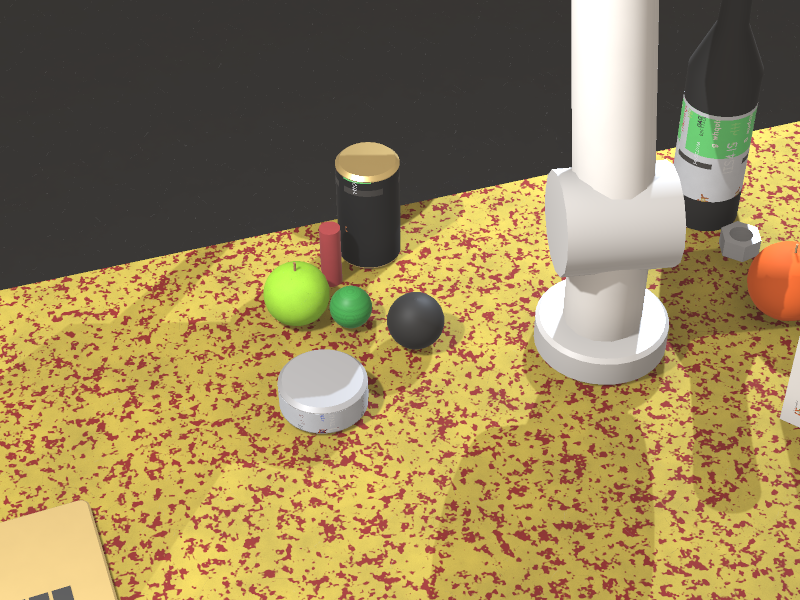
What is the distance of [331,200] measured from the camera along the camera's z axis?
313.2 cm

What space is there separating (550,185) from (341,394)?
275 mm

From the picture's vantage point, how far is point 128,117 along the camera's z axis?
336.7 centimetres

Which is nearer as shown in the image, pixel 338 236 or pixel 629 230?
pixel 629 230

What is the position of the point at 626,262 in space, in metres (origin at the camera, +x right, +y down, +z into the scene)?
(0.206, -0.034, 1.328)

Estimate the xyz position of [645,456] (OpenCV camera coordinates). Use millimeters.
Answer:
(226, 144, 1343)

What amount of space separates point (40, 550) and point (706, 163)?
0.77 m

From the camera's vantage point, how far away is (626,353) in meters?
1.39

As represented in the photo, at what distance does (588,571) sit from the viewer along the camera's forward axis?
1247mm

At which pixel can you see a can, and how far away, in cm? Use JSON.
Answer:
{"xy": [323, 391], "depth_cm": 136.0}

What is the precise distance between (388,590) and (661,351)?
0.38 meters

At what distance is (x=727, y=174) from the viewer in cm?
153.4

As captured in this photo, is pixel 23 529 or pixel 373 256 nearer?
pixel 23 529

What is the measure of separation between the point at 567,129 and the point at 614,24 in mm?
2090

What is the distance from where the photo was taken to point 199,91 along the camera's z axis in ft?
11.30

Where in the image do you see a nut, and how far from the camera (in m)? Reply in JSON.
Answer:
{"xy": [739, 241], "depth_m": 1.538}

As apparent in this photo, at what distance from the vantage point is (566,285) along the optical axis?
1.41 m

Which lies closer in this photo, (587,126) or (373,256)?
(587,126)

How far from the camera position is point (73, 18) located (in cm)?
369.1
